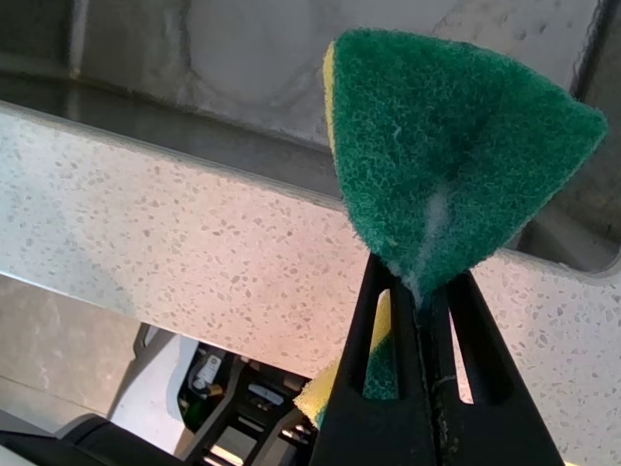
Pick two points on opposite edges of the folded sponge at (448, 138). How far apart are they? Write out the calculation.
Real size: about 5.1 cm
Edges: (356, 29), (523, 227)
Size in pixels = sqrt((523 - 356)^2 + (227 - 29)^2) = 259 px
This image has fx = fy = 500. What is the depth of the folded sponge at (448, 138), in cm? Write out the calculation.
Distance = focal length * real size / size in pixels = 500 * 5.1 / 259 = 9.8 cm
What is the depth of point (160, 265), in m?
0.291
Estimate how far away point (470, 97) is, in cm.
9.9
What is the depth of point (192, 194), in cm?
27.8
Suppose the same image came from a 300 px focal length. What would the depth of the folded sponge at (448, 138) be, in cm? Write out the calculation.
Distance = focal length * real size / size in pixels = 300 * 5.1 / 259 = 5.9 cm
